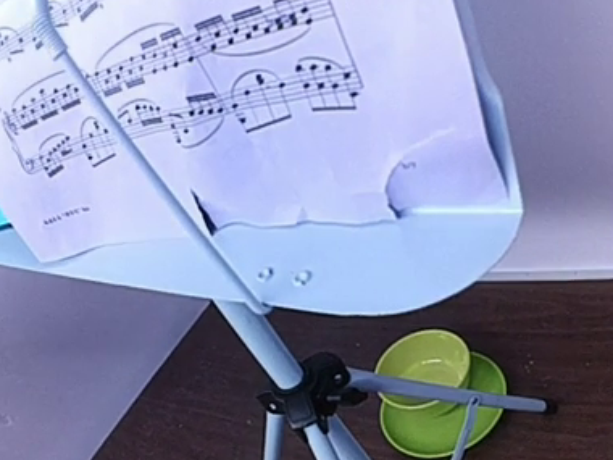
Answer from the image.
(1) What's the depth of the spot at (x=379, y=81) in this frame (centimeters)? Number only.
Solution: 11.8
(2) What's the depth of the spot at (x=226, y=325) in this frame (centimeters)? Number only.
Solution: 96.0
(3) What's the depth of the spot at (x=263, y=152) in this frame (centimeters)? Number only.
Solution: 15.0
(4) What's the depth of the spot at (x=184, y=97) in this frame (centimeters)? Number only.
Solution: 15.2
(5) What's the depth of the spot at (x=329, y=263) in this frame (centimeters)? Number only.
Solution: 14.6
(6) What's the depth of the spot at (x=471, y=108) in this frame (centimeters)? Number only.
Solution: 11.0
